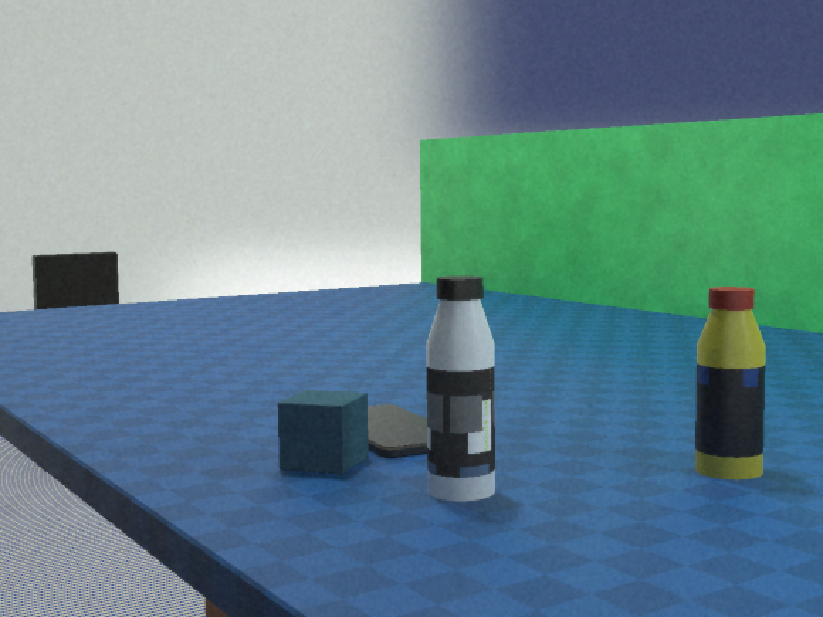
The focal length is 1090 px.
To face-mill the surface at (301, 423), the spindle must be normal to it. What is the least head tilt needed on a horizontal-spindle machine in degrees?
0
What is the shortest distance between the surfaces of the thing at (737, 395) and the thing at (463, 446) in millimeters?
145
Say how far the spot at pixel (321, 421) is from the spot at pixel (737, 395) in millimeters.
281
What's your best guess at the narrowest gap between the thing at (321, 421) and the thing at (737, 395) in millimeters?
233
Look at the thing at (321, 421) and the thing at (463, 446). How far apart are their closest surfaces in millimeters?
70
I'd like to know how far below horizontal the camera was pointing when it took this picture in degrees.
7
